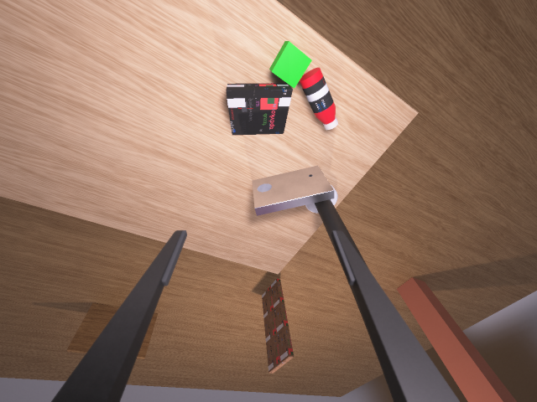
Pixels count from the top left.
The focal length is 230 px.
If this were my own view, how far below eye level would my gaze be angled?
around 54 deg
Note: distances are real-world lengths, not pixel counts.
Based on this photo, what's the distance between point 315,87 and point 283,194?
around 220 mm
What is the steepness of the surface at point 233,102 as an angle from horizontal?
around 35 deg
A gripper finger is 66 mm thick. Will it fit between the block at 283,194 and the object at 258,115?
yes
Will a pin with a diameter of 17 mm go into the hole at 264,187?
yes
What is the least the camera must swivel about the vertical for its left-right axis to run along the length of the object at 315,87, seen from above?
around 59 deg
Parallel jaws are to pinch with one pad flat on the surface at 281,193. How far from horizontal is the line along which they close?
around 0 deg
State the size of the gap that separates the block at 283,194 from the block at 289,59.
around 196 mm
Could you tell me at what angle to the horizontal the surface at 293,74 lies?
around 0 deg
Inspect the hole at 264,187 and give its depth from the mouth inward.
around 13 mm
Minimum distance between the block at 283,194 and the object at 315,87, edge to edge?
around 98 mm
